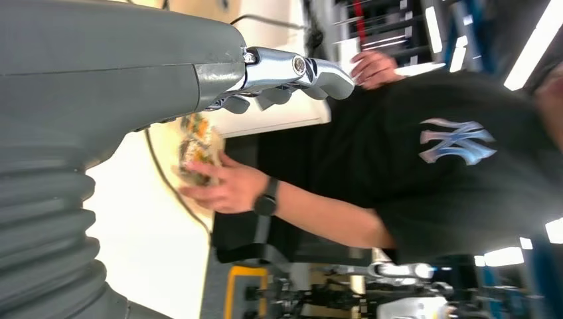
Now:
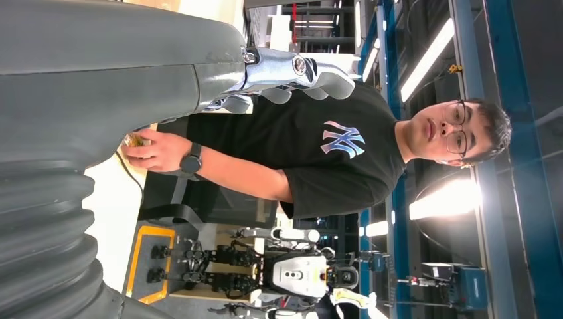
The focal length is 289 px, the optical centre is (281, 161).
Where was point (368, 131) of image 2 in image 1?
[496, 124]
